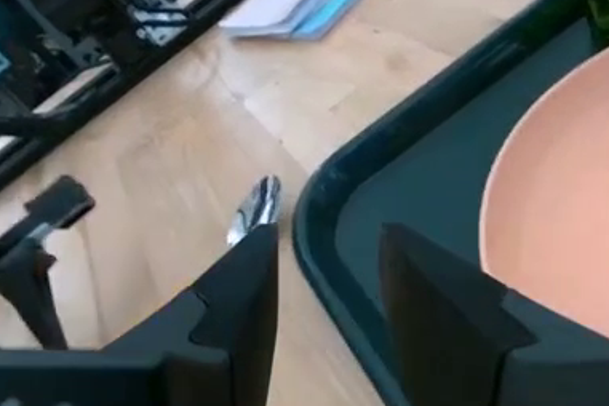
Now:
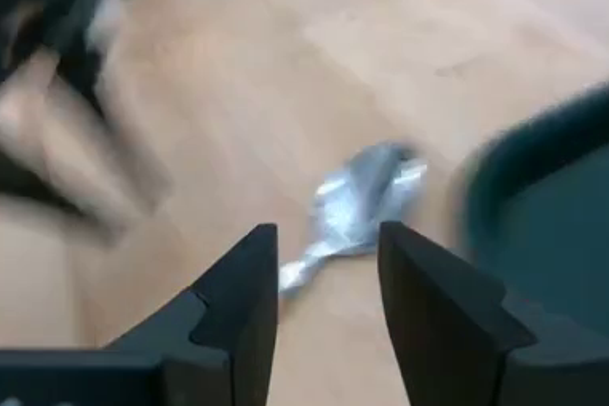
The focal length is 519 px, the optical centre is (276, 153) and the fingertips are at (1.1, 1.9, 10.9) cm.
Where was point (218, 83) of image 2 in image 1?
[189, 158]
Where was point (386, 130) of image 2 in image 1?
[285, 168]
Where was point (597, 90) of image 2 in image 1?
[407, 98]
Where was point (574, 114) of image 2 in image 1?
[391, 121]
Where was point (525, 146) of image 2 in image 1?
[342, 160]
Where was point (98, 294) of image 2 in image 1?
[108, 321]
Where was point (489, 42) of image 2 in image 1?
[368, 75]
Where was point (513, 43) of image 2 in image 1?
[384, 72]
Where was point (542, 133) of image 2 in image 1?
[358, 145]
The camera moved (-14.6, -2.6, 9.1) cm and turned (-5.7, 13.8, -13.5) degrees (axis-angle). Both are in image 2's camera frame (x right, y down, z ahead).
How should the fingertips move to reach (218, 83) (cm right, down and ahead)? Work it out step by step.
In image 1: (189, 158)
Lens distortion: small
Corrected for the turn = (189, 158) rotated by (5.7, -13.8, 13.5) degrees = (60, 67)
Disparity in x = 60 - 218 = -158 px
Pixels from centre = 60 - 276 = -216 px
Depth = (focal length * move right - pixels from centre * move ahead) / disparity = (519 * (-14.6) - (-216) * 9.1) / (-158) = (-7577.4 - (-1965.6)) / (-158) = -5611.8 / (-158) = 35.5 cm
Right of the camera = (x - centre x) * depth / focal length = (218 - 276) * 35.5 / 519 = -4.0 cm
Down from the camera = (y - centre y) * depth / focal length = (83 - 153) * 35.5 / 519 = -4.8 cm
From the fingertips = (right, down, depth) - fingertips = (-4.0, -4.8, 35.5) - (1.1, 1.9, 10.9) = (-5.1, -6.7, 24.6) cm
Between the fingers? no
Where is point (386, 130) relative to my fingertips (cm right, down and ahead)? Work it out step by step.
In image 1: (285, 168)
Lens distortion: small
Corrected for the turn = (285, 168) rotated by (5.7, -13.8, 13.5) degrees = (161, 103)
Disparity in x = 161 - 386 = -225 px
Pixels from centre = 161 - 276 = -115 px
Depth = (focal length * move right - pixels from centre * move ahead) / disparity = (519 * (-14.6) - (-115) * 9.1) / (-225) = (-7577.4 - (-1046.5)) / (-225) = -6530.9 / (-225) = 29.0 cm
Right of the camera = (x - centre x) * depth / focal length = (386 - 276) * 29.0 / 519 = 6.1 cm
Down from the camera = (y - centre y) * depth / focal length = (130 - 153) * 29.0 / 519 = -1.3 cm
From the fingertips = (right, down, depth) - fingertips = (6.1, -1.3, 29.0) - (1.1, 1.9, 10.9) = (5.0, -3.2, 18.1) cm
Between the fingers? no
